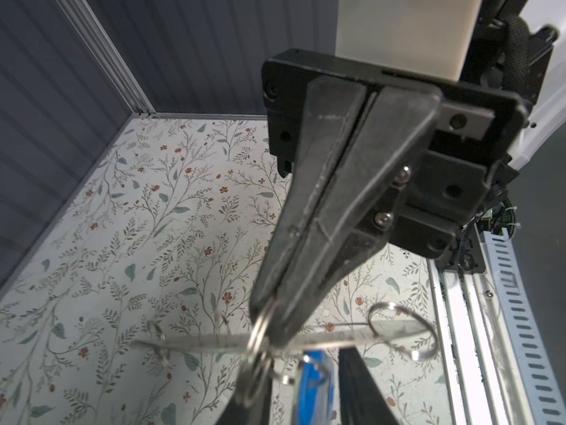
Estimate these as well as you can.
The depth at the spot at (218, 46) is 571 mm.
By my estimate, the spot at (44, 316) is 428 mm from the camera.
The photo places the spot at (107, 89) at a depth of 663 mm.
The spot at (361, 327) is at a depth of 343 mm.
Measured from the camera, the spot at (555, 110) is 227 mm away.
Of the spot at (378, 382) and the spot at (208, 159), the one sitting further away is the spot at (208, 159).
